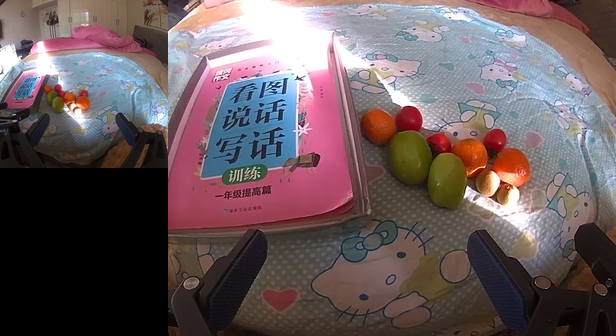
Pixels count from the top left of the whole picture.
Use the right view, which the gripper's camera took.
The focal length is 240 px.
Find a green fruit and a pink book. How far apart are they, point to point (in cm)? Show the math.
Green fruit: pixel (409, 158), depth ≈ 21.7 cm
Pink book: pixel (258, 149), depth ≈ 23.3 cm
Offset across the image ≈ 15.4 cm
Depth offset = 23.3 − 21.7 = 1.6 cm
Total distance = √(offset across the image² + depth offset²) = √(15.4² + 1.6²) = 15.5 cm
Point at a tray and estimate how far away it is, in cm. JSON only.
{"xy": [349, 114], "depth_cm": 23.2}
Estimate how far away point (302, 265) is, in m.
0.18
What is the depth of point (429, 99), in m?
0.30
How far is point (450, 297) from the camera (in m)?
0.17
